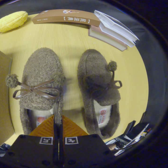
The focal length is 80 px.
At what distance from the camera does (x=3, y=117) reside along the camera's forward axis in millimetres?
84

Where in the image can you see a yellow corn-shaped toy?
(10, 20)

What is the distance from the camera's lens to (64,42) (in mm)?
205

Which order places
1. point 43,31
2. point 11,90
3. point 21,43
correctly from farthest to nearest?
point 43,31, point 21,43, point 11,90

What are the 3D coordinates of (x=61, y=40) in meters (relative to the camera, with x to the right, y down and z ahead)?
(-0.058, -0.159, 0.202)

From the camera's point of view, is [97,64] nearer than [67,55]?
Yes

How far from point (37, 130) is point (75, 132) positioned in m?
0.051

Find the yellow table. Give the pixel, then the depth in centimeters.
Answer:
(71, 42), 21.4 centimeters

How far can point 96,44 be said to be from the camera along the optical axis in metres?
0.249

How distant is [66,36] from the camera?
213 millimetres

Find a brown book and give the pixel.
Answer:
(66, 17)

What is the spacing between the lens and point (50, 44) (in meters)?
0.186

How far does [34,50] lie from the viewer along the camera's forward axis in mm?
164

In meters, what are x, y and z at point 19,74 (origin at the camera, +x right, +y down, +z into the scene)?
(-0.156, -0.029, 0.139)

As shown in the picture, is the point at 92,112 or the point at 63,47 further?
the point at 63,47

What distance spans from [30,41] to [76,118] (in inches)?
11.58

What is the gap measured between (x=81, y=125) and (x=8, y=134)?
20.2cm

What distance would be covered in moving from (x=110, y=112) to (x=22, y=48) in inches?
12.38

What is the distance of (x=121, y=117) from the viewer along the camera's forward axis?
0.237 metres

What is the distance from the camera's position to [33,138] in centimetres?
4.7
